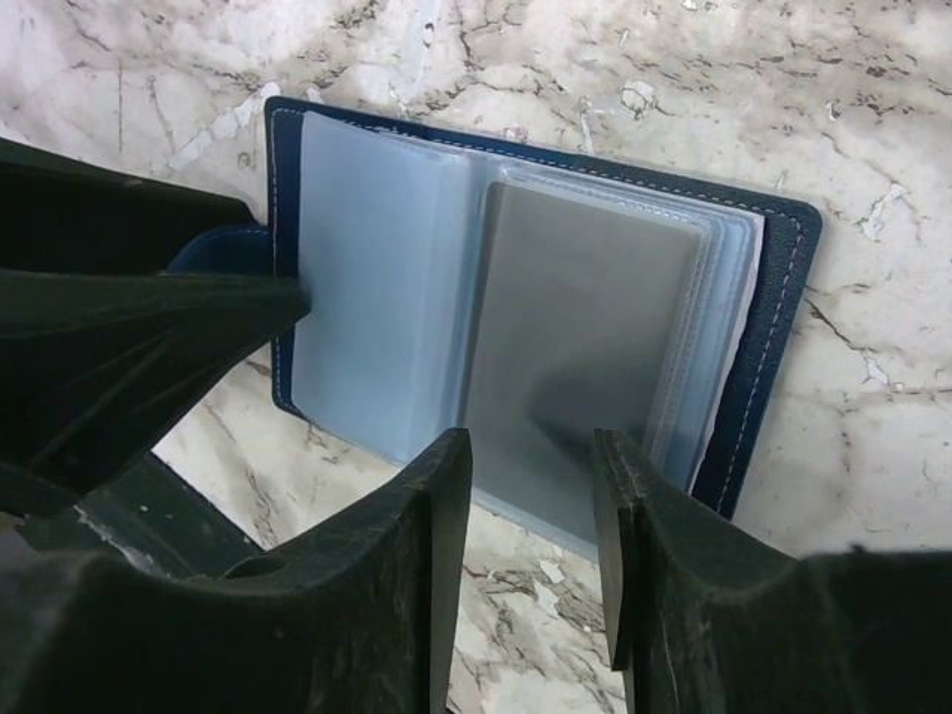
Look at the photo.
What is the current distance between the fingertips and the card holder at (542, 283)?
3.9 cm
